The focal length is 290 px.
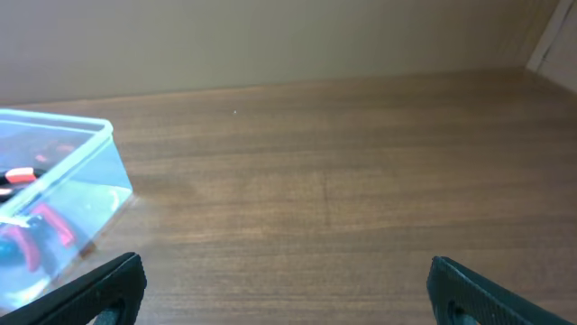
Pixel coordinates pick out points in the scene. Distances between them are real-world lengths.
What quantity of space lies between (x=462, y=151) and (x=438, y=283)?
0.385m

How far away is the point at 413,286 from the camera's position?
0.263m

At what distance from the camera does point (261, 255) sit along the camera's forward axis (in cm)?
29.5

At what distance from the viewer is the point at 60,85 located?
59.4cm

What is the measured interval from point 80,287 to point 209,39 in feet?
1.835

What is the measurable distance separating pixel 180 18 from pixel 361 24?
0.335 metres

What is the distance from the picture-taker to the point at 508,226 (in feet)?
1.014

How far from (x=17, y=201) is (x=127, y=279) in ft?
0.761

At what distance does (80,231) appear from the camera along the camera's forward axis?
1.010ft

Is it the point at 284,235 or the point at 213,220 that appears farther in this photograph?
the point at 213,220

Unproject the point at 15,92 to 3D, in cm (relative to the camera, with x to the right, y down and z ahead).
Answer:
(-55.7, -14.2, 59.8)

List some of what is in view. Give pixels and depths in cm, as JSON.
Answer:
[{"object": "pale wall", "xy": [270, 36], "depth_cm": 55.8}]

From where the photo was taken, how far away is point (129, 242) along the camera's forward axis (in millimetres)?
316

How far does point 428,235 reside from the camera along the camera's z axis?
0.306 meters

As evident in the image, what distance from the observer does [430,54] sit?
0.599 metres

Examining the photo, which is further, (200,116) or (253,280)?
(200,116)

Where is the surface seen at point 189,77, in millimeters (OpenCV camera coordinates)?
(-198, -173, 600)

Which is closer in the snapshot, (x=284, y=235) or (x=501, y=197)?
(x=284, y=235)
